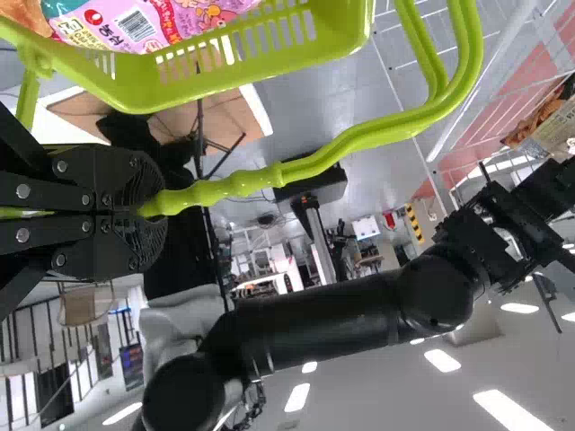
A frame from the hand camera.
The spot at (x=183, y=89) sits 37.1 centimeters from the camera.
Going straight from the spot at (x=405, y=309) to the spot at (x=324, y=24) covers 29.1 centimeters.
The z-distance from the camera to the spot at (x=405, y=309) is 34.2 centimeters.
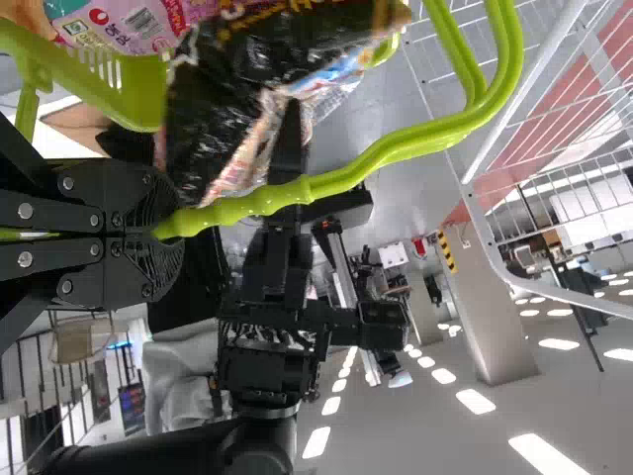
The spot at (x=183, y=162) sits 20.4 centimeters from the camera.
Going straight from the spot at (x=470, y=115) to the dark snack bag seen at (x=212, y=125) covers 12.4 centimeters.
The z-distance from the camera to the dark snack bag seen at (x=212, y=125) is 19.7 centimeters.
